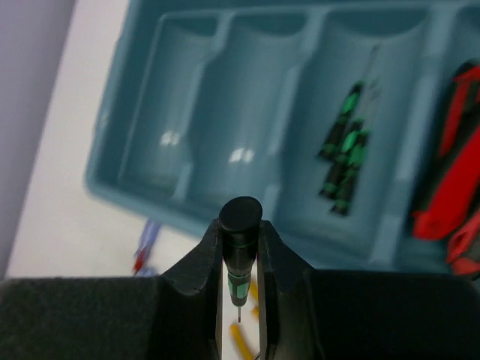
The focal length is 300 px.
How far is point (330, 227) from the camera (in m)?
0.330
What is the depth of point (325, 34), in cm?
32.9
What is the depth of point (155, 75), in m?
0.435
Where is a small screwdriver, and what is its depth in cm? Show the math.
Position in the image: (328, 149)
Edge pixels: (324, 158), (379, 46)
Size in pixels = √((379 - 324)² + (158 - 46)²) = 125 px
Physical size ≈ 13.8 cm
Depth = focal length · physical size / size in pixels = 300 · 13.8 / 125 = 33.1 cm
